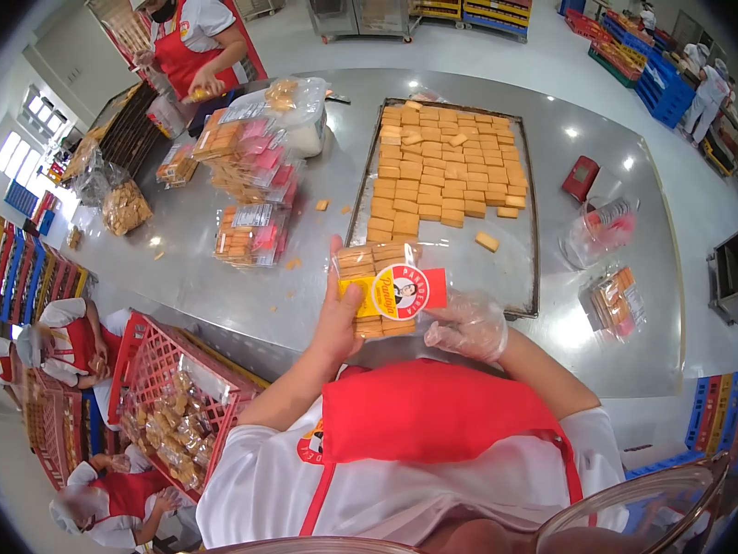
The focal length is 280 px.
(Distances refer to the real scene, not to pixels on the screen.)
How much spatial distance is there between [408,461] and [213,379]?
993 mm

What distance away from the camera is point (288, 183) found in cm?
48.6

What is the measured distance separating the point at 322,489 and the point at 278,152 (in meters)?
0.447

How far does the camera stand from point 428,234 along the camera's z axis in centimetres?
44.7

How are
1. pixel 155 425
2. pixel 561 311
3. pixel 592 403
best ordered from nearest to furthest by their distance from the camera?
pixel 592 403
pixel 561 311
pixel 155 425

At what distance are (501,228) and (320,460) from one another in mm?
424

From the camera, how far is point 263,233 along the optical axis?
48.7 cm

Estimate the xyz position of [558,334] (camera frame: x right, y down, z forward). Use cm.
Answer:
(33.2, 10.1, 40.9)

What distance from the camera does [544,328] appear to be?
1.360 feet

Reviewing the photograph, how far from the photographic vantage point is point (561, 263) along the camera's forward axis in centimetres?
44.0

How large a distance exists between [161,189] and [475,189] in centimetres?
85.4

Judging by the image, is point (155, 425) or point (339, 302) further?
point (155, 425)

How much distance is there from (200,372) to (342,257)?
0.973m

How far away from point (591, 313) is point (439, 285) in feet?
1.161

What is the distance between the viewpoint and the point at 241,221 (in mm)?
479

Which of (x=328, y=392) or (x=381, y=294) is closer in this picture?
(x=328, y=392)

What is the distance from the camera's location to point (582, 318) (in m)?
0.406

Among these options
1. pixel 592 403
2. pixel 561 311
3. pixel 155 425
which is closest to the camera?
pixel 592 403

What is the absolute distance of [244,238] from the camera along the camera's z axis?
0.470 metres

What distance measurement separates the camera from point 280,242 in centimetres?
50.2

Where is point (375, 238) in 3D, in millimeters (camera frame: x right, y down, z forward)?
(10, -59, 435)

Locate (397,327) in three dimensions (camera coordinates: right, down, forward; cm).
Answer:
(3.3, 5.9, 32.2)
